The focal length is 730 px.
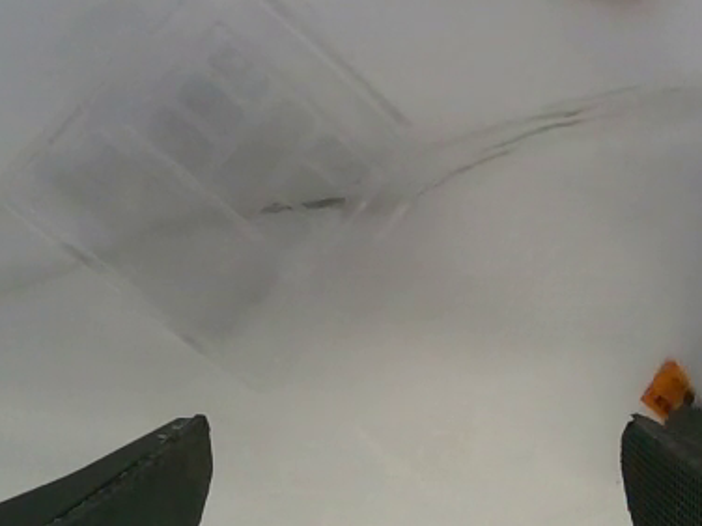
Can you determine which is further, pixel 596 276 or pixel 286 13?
pixel 596 276

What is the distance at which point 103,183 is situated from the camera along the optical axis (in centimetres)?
21.0

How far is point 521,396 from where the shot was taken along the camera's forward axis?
9.32 inches

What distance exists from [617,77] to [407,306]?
0.11 meters

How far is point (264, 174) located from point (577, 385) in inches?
4.91

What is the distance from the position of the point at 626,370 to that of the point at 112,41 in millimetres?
193

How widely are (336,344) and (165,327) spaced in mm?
50

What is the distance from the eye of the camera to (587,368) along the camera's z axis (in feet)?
0.80

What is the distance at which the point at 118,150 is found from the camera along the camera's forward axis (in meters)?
0.21

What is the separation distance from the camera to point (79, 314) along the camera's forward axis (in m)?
0.20

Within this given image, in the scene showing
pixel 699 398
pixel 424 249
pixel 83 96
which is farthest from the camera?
pixel 699 398

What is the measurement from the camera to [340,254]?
0.740ft

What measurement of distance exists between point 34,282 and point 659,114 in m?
0.21

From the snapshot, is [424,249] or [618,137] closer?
[424,249]

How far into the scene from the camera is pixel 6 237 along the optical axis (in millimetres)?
203

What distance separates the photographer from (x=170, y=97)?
217 millimetres

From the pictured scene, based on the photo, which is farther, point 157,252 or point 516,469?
point 516,469

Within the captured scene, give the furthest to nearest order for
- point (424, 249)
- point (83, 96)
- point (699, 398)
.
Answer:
point (699, 398) → point (424, 249) → point (83, 96)

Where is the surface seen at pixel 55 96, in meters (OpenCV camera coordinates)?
(-0.079, -0.044, 0.209)

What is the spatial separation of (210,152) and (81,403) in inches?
3.12

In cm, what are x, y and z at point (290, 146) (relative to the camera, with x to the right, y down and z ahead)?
(-1.8, -3.4, 22.5)

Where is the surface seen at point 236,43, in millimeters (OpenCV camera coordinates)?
(-33, -63, 224)

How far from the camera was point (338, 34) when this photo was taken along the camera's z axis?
0.23 metres
